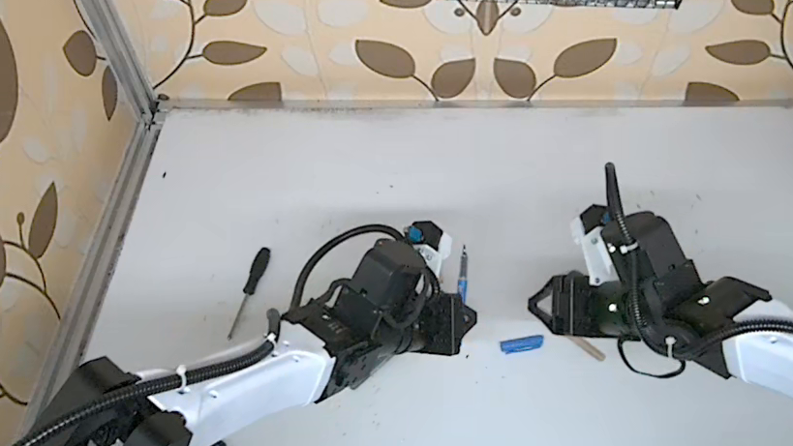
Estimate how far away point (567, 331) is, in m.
0.763
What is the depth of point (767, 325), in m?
0.587
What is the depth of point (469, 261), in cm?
87.4
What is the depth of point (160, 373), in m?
0.488
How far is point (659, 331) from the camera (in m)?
0.650
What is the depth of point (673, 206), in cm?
108.6
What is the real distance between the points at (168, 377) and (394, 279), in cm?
24.8
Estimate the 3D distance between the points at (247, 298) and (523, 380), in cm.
39.3
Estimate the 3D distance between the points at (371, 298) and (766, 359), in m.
0.346
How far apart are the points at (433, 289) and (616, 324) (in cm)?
19.4
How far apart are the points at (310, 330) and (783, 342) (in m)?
0.392
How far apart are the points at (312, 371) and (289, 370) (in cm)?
3.3
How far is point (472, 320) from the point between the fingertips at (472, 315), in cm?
1.5
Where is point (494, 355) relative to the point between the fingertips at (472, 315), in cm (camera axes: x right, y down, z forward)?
3.2, 6.5, 6.4
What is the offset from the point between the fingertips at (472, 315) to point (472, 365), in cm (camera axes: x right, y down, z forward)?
0.3, 7.6, 5.9
